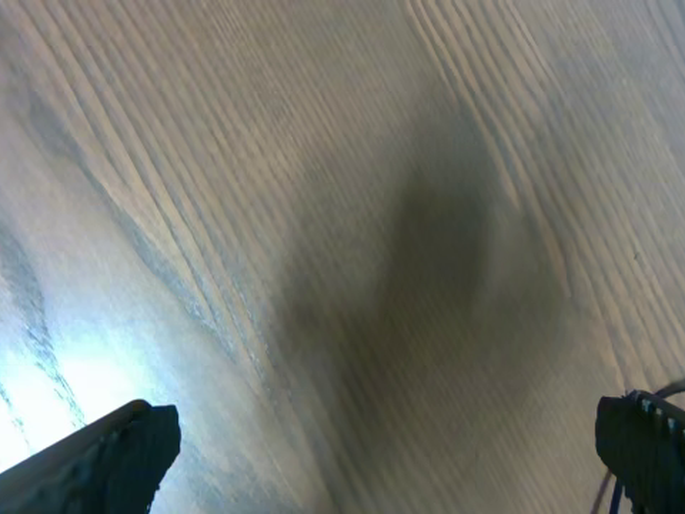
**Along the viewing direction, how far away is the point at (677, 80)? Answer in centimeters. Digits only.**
32.3

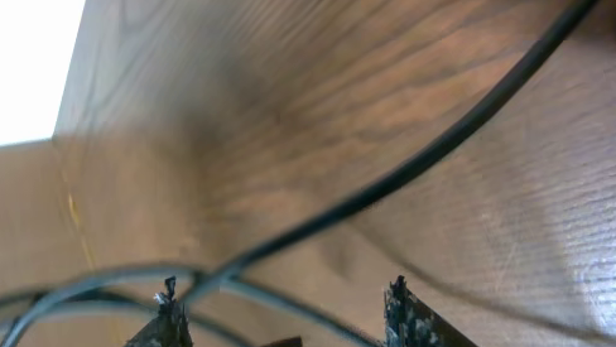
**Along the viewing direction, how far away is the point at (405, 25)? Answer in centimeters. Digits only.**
20.3

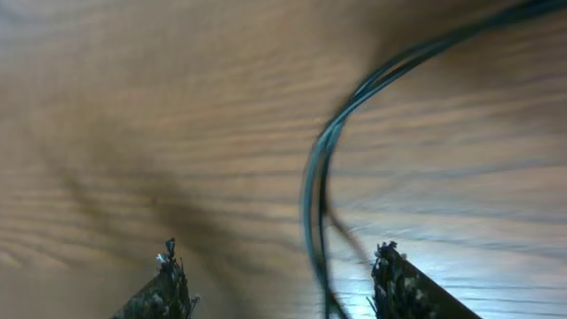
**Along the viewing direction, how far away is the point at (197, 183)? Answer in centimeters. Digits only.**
24.9

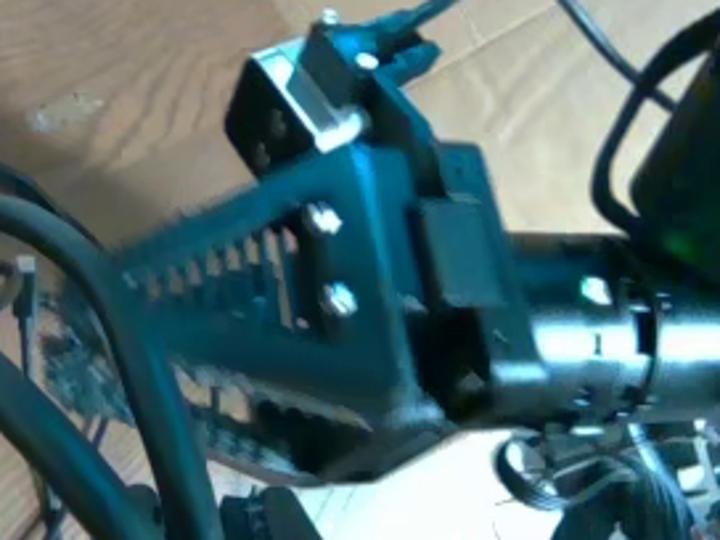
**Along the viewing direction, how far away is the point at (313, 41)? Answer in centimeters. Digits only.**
25.9

